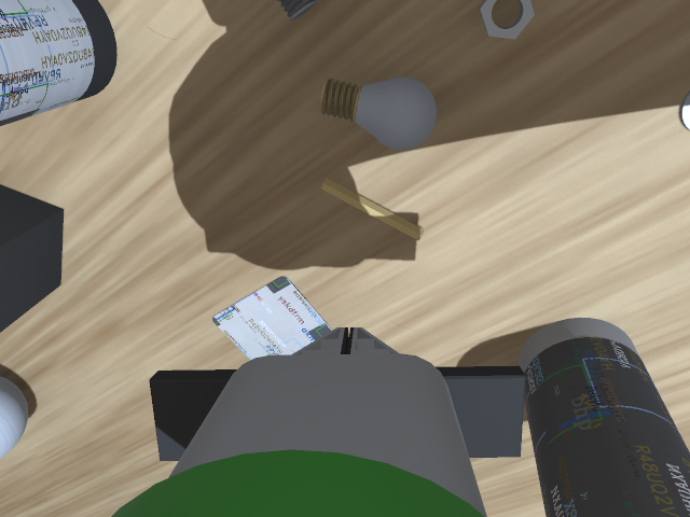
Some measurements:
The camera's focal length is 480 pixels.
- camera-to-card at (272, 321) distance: 25.9 cm.
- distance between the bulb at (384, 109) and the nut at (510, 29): 5.1 cm.
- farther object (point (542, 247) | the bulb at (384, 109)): Point (542, 247).
